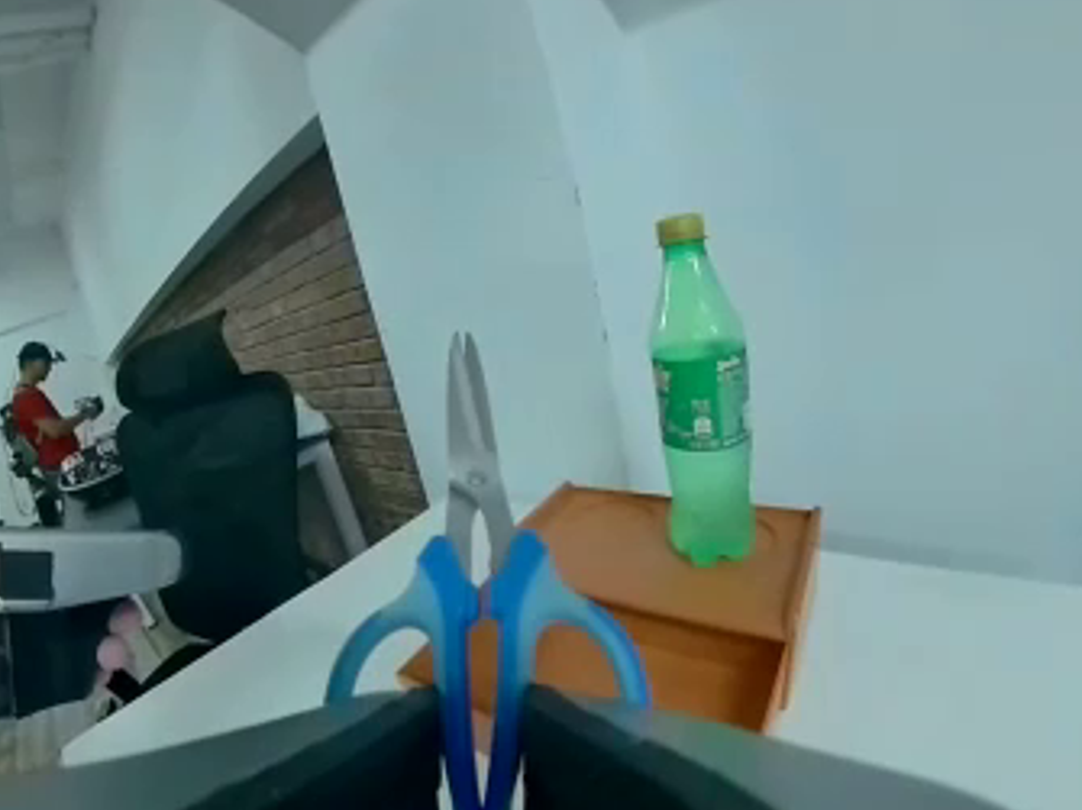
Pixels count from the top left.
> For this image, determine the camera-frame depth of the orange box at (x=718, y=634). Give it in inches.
11.2 inches.
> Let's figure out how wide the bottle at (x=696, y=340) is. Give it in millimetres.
56 millimetres.
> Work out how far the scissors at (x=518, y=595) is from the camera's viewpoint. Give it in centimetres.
11.3 centimetres.
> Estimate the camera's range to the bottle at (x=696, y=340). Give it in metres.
0.272 metres.
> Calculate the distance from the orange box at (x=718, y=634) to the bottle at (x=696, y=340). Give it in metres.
0.185 metres.
